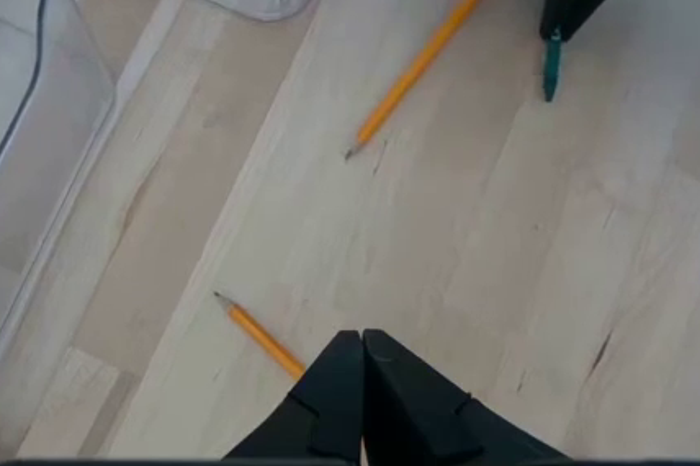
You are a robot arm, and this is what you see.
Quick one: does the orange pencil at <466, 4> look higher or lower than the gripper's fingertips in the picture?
higher

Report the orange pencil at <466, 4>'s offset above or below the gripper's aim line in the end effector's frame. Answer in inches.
4.0 in up

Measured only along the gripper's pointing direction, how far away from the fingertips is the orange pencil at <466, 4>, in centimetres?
approximately 27.6 cm

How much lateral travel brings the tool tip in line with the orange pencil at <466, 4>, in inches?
3.5 in right

